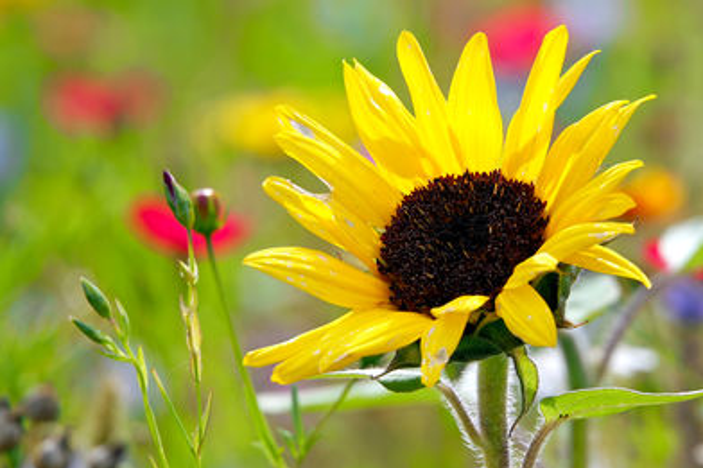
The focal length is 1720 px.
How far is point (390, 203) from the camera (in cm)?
45.3
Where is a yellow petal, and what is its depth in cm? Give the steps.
Position in the image: (535, 112)
Edge pixels: (517, 178), (558, 27)
Apparent span = √((558 − 517)² + (178 − 27)²) = 156 px
Actual span ≈ 4.0 cm
Depth = focal length × actual span ÷ apparent span = 1720 × 4.0 ÷ 156 = 44.1 cm
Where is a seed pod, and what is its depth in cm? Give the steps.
Position in the image: (178, 201)
Edge pixels: (165, 171), (190, 228)
Apparent span = √((190 − 165)² + (228 − 171)²) = 62 px
Actual span ≈ 1.6 cm
Depth = focal length × actual span ÷ apparent span = 1720 × 1.6 ÷ 62 = 44.4 cm
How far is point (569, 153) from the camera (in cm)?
43.2
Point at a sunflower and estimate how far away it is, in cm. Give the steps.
Position in the image: (445, 210)
Edge pixels: (244, 361), (646, 99)
Apparent span = √((646 − 244)² + (361 − 99)²) = 480 px
Actual span ≈ 12.2 cm
Depth = focal length × actual span ÷ apparent span = 1720 × 12.2 ÷ 480 = 43.7 cm
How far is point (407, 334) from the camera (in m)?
0.402
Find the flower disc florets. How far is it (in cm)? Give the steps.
Position in the image: (459, 239)
Edge pixels: (386, 277), (537, 198)
Apparent span = √((537 − 386)² + (277 − 198)²) = 170 px
Actual span ≈ 4.3 cm
Depth = focal length × actual span ÷ apparent span = 1720 × 4.3 ÷ 170 = 43.5 cm
